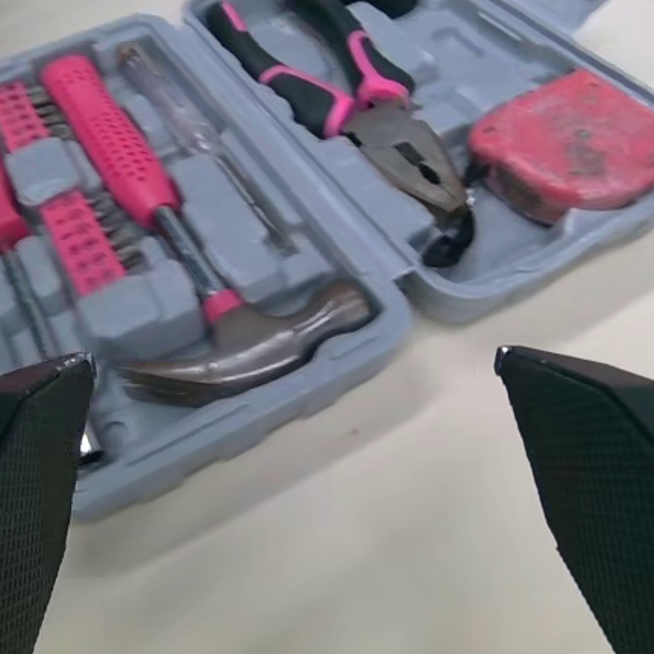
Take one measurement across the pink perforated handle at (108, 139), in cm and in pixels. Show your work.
Actual span ≈ 2.2 cm
Endpoints: (87, 153), (134, 124)
Span in the image = √((134 - 87)² + (153 - 124)²) = 55 px
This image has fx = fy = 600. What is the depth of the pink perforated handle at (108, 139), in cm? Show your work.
Depth = focal length · actual span / span in the image = 600 · 2.2 / 55 = 24.0 cm
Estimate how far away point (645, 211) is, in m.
0.20
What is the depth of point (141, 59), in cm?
26.7
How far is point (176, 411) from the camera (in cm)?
17.7
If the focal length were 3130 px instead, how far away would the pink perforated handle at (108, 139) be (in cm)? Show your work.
Depth = focal length · actual span / span in the image = 3130 · 2.2 / 55 = 125.2 cm
